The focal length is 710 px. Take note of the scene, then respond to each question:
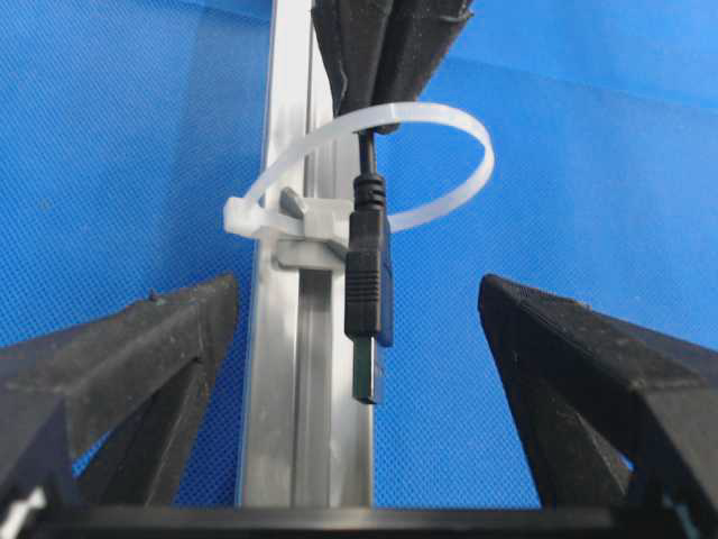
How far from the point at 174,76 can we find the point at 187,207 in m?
0.050

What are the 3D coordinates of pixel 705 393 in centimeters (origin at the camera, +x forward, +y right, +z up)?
(8.0, 4.1, -1.5)

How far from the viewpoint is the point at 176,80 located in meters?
0.233

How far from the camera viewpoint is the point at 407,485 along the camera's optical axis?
187 millimetres

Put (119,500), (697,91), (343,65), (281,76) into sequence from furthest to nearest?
(697,91), (281,76), (343,65), (119,500)

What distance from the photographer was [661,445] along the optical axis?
3.01 inches

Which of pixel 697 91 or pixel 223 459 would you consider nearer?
pixel 223 459

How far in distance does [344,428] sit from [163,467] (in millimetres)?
66

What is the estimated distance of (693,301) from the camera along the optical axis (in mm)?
236

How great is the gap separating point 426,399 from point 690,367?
11.6 centimetres

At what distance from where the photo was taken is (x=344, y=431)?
17.4 cm

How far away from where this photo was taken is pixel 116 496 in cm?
10.8

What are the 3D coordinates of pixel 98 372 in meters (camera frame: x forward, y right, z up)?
(0.086, -0.030, -0.013)

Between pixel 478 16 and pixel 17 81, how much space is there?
0.557 feet

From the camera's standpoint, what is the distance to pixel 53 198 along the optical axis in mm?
203

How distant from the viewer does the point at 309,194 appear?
0.196m

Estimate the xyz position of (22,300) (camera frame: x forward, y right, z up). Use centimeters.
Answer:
(18.7, -8.5, -0.9)

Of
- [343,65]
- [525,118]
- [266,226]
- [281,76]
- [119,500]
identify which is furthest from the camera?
[525,118]

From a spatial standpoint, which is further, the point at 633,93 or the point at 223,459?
the point at 633,93

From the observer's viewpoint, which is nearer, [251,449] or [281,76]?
[251,449]

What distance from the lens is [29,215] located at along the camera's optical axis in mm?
199

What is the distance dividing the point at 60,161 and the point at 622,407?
17.7 centimetres

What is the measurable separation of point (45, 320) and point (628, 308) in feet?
0.573
